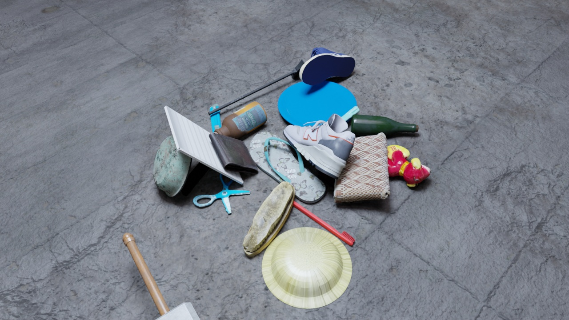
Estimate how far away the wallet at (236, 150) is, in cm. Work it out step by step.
Edge pixels: (209, 134), (257, 173)
Physical size across the view: about 15.0 cm
Size in the image = sqrt((257 - 209)^2 + (173 - 134)^2) = 62 px
Focal length: about 410 px
Distance = focal length * physical size / size in the image = 410 * 15.0 / 62 = 99.2 cm
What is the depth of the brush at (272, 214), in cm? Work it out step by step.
Edge pixels: (290, 184), (247, 256)
Physical size across the view: about 18.5 cm
Size in the image = sqrt((290 - 247)^2 + (256 - 184)^2) = 84 px
Distance = focal length * physical size / size in the image = 410 * 18.5 / 84 = 90.3 cm
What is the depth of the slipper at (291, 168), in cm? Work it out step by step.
Edge pixels: (251, 139), (323, 196)
Physical size across the view: about 22.7 cm
Size in the image = sqrt((323 - 251)^2 + (196 - 139)^2) = 92 px
Distance = focal length * physical size / size in the image = 410 * 22.7 / 92 = 101.2 cm
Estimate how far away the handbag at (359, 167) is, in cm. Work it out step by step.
Edge pixels: (361, 136), (361, 200)
Physical size across the view: about 15.1 cm
Size in the image = 200 - 136 = 64 px
Distance = focal length * physical size / size in the image = 410 * 15.1 / 64 = 96.7 cm
